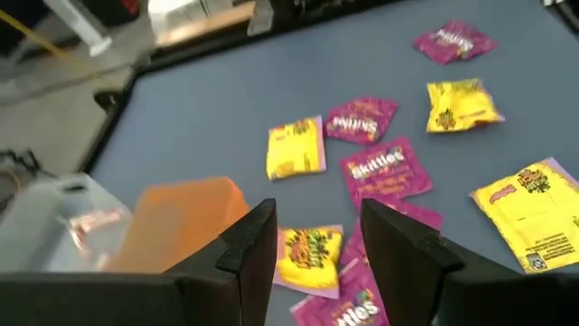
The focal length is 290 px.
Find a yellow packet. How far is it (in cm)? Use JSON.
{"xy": [529, 202], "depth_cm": 24.8}
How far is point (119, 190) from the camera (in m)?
0.469
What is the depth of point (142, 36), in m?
3.266
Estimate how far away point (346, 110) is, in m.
0.388
